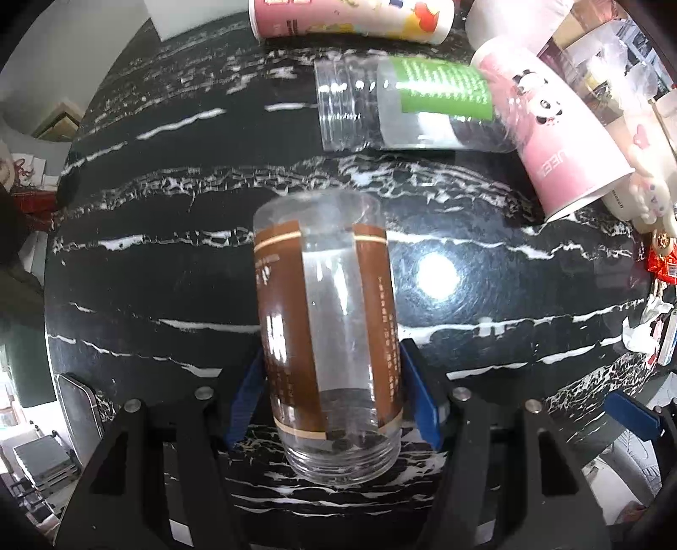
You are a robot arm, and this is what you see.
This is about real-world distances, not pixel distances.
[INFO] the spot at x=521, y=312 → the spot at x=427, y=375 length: 11.2 cm
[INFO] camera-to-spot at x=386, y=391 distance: 9.1 cm
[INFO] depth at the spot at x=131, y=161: 15.8 cm
